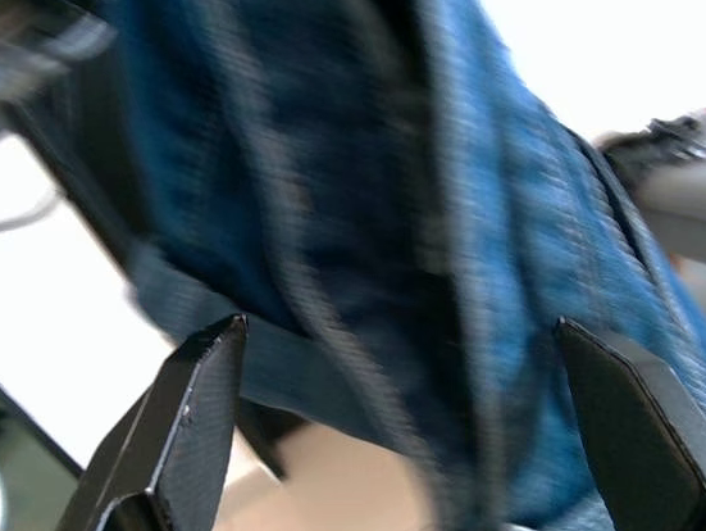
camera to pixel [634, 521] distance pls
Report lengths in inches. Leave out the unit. 3.2
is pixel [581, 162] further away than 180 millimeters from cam no
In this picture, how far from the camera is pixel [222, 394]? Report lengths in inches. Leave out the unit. 3.7
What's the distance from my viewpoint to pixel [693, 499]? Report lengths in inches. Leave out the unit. 2.6
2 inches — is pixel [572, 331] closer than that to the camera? no
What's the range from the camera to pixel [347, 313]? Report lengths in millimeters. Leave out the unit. 115
